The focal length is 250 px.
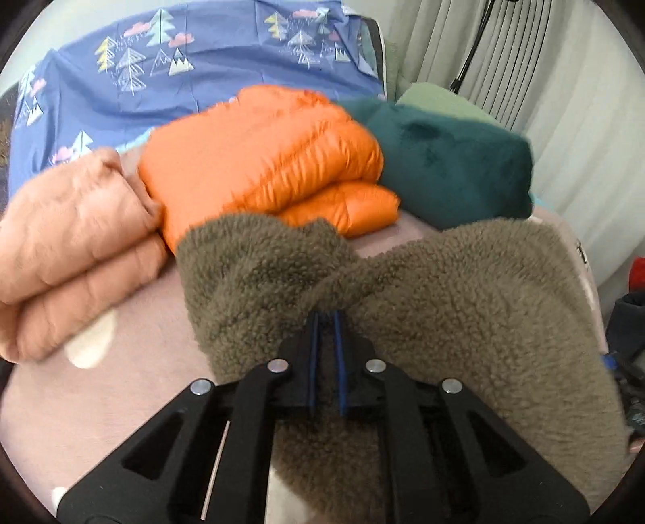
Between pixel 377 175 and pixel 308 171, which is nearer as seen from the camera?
pixel 308 171

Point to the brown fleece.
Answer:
[464, 306]

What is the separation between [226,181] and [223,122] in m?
0.122

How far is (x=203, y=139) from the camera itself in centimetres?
21.3

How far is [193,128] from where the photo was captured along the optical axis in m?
0.248

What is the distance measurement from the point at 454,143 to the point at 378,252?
0.443ft

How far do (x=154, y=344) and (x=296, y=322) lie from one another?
0.408ft

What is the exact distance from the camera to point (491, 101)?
73.6cm

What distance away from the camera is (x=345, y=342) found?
0.093 meters

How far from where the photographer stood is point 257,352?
0.330ft

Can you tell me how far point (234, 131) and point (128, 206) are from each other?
4.75 inches

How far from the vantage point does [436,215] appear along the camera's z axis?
24.2cm

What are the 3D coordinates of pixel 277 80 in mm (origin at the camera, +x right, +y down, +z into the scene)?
(-156, -606, 681)

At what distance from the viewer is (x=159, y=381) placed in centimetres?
13.1

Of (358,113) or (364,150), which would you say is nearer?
(364,150)

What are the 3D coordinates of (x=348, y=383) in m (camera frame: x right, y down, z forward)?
(0.009, 0.043, 0.076)

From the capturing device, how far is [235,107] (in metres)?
0.265

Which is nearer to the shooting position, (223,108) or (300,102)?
(300,102)
